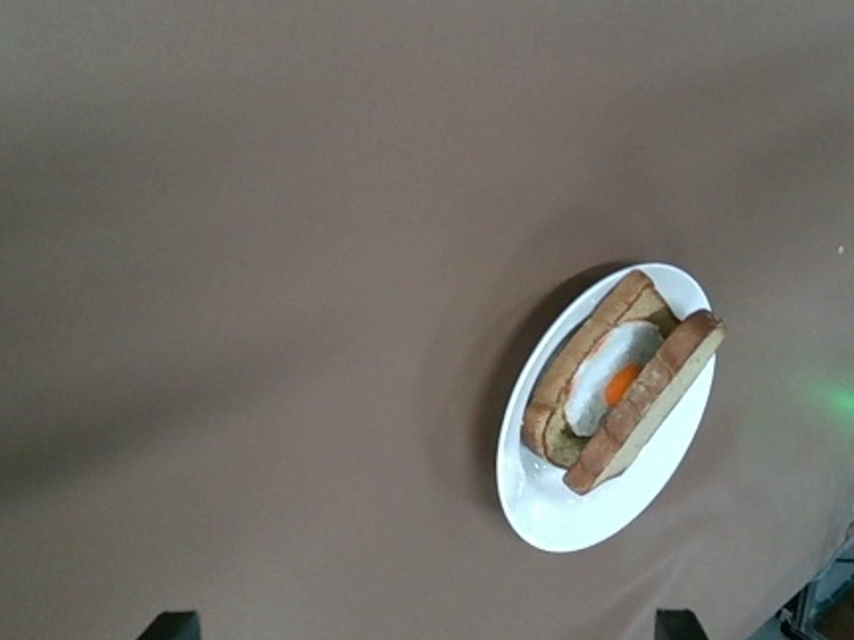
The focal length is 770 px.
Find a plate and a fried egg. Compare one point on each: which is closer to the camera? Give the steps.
Plate: pixel (558, 520), depth ≈ 57.2 cm
Fried egg: pixel (605, 376), depth ≈ 51.1 cm
Compare the depths: 51.1 < 57.2
Answer: fried egg
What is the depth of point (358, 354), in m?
0.429
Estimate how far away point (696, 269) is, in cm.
61.6
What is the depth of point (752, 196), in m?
0.635
